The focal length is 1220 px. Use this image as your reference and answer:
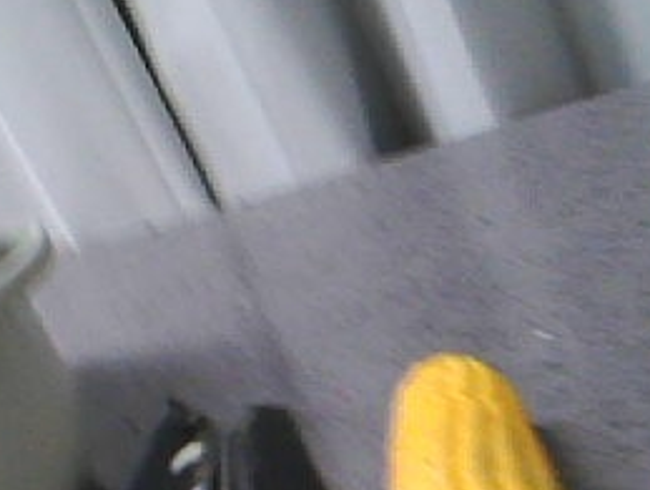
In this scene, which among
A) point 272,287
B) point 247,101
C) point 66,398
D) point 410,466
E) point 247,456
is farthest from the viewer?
point 247,101

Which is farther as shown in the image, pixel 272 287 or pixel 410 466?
pixel 272 287

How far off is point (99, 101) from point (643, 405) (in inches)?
17.41

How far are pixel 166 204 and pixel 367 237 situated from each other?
0.197 metres

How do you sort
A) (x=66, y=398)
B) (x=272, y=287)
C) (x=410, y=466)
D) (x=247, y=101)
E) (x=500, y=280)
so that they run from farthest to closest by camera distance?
1. (x=247, y=101)
2. (x=272, y=287)
3. (x=500, y=280)
4. (x=66, y=398)
5. (x=410, y=466)

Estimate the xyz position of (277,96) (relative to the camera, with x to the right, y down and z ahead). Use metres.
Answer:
(-0.029, -0.089, 0.738)

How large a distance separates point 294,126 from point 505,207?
0.601 feet

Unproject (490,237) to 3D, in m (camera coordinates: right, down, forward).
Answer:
(0.076, -0.004, 0.580)

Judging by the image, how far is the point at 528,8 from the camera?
2.367ft

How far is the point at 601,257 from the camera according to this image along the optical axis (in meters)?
0.524

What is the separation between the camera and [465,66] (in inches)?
28.23

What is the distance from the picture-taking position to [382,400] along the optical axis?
0.485 metres

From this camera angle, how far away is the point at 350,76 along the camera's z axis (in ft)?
2.466

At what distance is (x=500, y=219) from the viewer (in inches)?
23.49

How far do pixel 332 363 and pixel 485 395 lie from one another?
0.515ft

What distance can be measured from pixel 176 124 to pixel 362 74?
123 millimetres

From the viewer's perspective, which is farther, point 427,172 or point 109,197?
point 109,197

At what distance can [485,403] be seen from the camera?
0.372 m

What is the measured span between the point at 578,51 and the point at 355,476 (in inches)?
14.98

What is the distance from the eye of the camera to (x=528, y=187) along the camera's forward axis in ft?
2.022

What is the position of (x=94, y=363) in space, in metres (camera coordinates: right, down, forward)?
(-0.117, 0.060, 0.622)

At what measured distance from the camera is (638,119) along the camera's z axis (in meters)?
0.638

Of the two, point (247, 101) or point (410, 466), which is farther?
point (247, 101)
